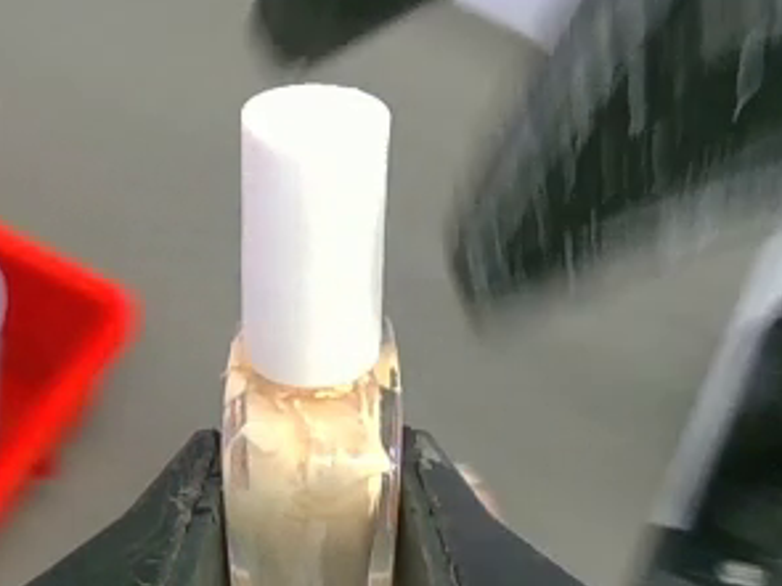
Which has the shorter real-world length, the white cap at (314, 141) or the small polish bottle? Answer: white cap
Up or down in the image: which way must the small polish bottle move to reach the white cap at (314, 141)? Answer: up
